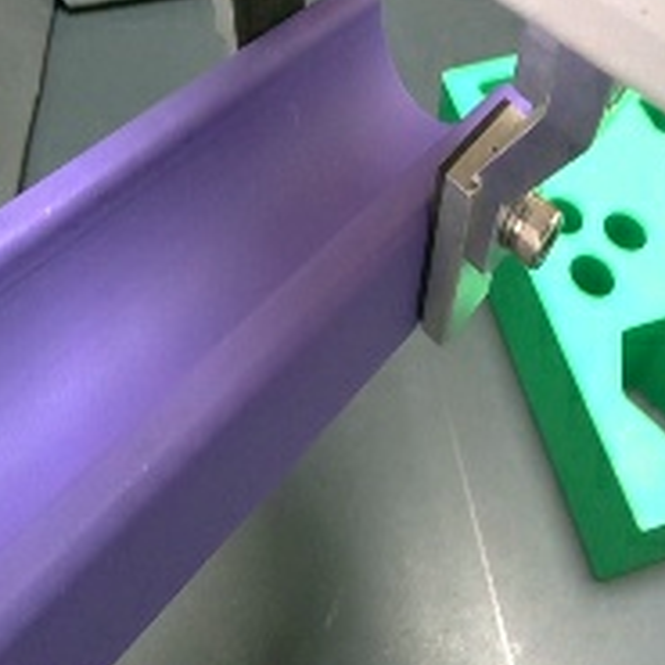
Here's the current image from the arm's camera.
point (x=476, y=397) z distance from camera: 303 mm
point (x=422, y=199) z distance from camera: 124 mm
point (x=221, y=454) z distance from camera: 105 mm
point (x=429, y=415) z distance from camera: 300 mm
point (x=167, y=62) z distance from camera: 442 mm
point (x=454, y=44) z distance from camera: 443 mm
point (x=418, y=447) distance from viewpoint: 291 mm
